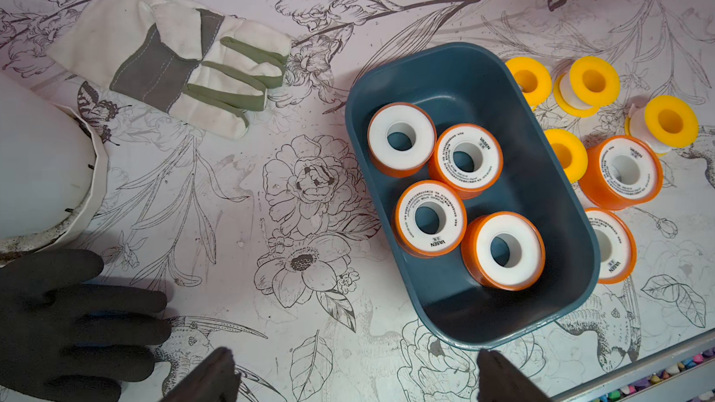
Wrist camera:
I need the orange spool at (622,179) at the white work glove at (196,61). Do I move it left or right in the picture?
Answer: left
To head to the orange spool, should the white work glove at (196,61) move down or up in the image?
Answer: down
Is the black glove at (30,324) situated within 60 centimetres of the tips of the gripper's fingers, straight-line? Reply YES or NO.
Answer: YES
